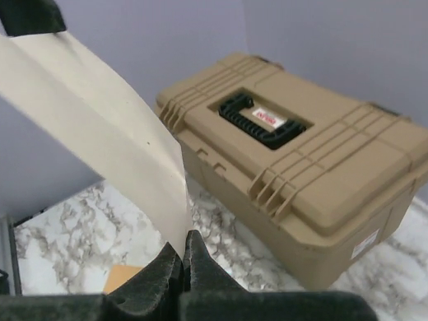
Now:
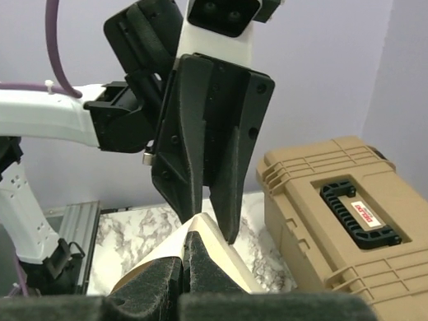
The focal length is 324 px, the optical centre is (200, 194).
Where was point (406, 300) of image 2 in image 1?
[324, 177]
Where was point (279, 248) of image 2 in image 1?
[206, 188]
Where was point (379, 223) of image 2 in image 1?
[281, 121]
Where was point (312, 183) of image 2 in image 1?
[209, 107]
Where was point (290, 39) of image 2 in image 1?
out of view
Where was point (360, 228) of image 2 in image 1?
[266, 131]
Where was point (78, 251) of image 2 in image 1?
[0, 274]
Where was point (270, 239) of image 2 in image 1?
[196, 183]
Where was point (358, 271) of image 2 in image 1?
[274, 169]
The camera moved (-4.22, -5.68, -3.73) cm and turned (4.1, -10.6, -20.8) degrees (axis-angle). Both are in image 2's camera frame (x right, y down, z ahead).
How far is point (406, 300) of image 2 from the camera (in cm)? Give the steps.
Same point in image 1: (324, 177)
Lens distortion: small
Without the rotation = (324, 177) rotated by (-4.1, 10.6, 20.8) degrees = (392, 260)
Disparity in y = 260 − 300 = -40 px
Pixels from centre = 260 − 194 = 66 px
Depth = (focal length × move down − pixels from centre × move ahead) / disparity = (324 × (-5.68) − 66 × (-3.73)) / (-40) = (-1840.32 − (-246.18)) / (-40) = -1594.14 / (-40) = 39.9 cm
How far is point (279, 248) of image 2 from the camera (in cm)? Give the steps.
Same point in image 1: (206, 188)
Lens distortion: small
Without the rotation = (206, 188) rotated by (-4.1, 10.6, 20.8) degrees = (263, 224)
Disparity in y = 224 − 248 = -24 px
Pixels from centre = 224 − 194 = 30 px
Depth = (focal length × move down − pixels from centre × move ahead) / disparity = (324 × (-5.68) − 30 × (-3.73)) / (-24) = (-1840.32 − (-111.9)) / (-24) = -1728.42 / (-24) = 72.0 cm
